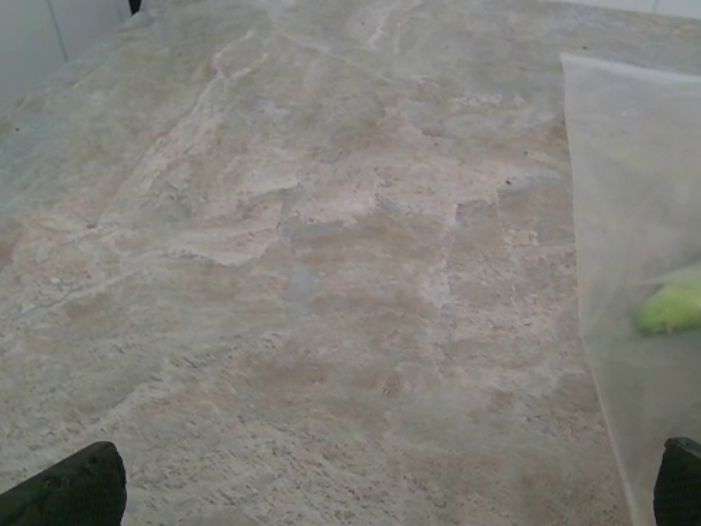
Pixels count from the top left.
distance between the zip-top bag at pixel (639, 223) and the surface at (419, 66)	16.7 cm
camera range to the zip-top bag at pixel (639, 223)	22.9 cm
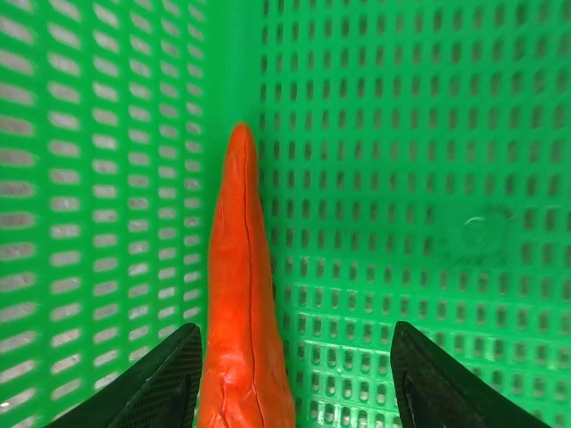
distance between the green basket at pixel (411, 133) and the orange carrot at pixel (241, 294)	8.6 cm
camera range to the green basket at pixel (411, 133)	12.9 cm
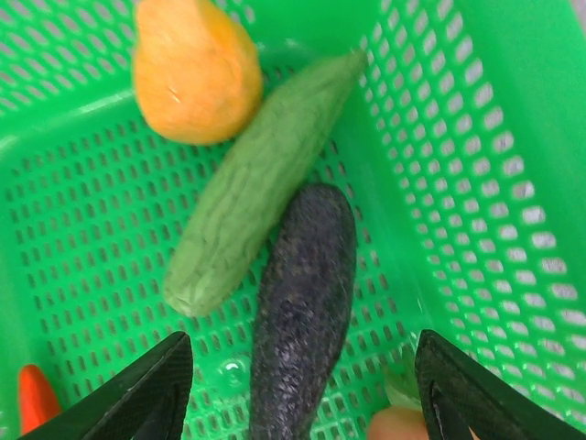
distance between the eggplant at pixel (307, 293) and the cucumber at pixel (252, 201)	4.3 cm
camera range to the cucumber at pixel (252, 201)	14.5 cm
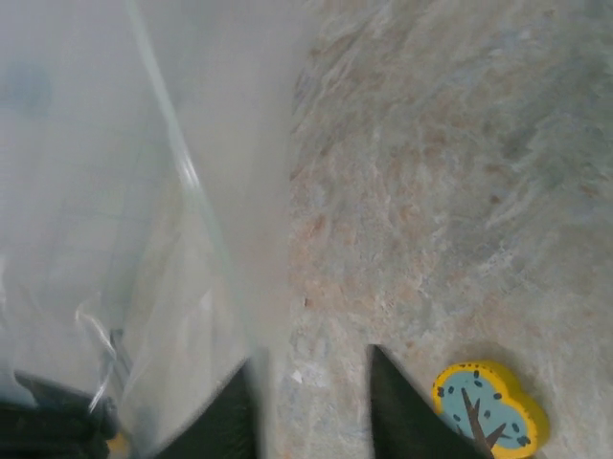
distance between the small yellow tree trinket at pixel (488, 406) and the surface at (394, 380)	12.3 cm
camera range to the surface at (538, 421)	15.5 cm
